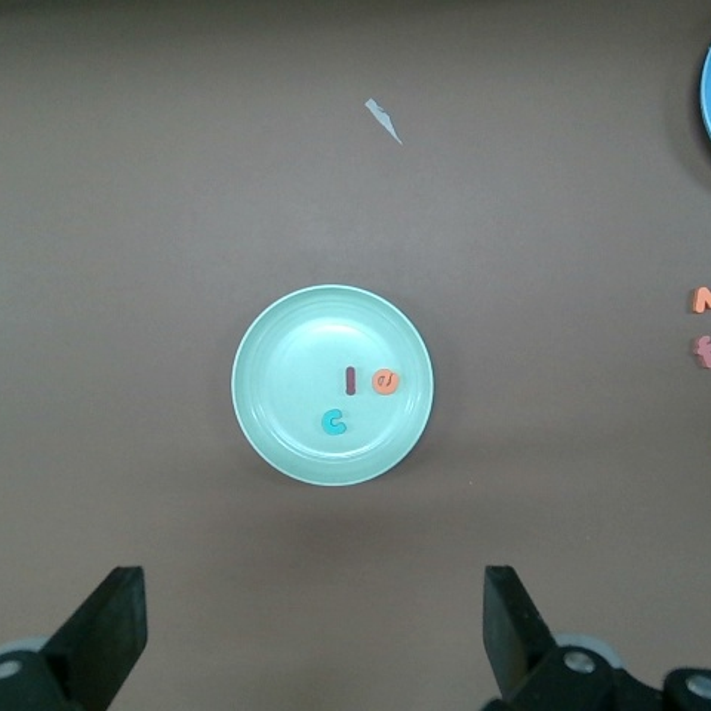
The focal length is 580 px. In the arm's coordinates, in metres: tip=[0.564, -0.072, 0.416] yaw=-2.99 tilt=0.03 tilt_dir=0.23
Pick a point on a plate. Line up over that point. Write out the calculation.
Plate: at (334, 376)
Where the gripper would land: (356, 386)
Gap right in the picture ≈ -0.022 m
Gap up in the picture ≈ 0.009 m
Picture right, in the arm's axes = (cos(yaw), sin(yaw)) = (cos(-2.99), sin(-2.99)) = (-0.989, -0.151)
Picture up, in the arm's axes = (-sin(yaw), cos(yaw)) = (0.151, -0.989)
Move = gap right * picture right + gap up * picture up = -0.022 * (-0.989, -0.151) + 0.009 * (0.151, -0.989) = (0.023, -0.006) m
Goal = tip + move = (0.564, -0.072) + (0.023, -0.006) = (0.587, -0.078) m
Distance to move = sqrt(0.023^2 + (-0.006)^2) = 0.024 m
Already lined up (within 0.02 m)? 0.024 >= 0.02, so no
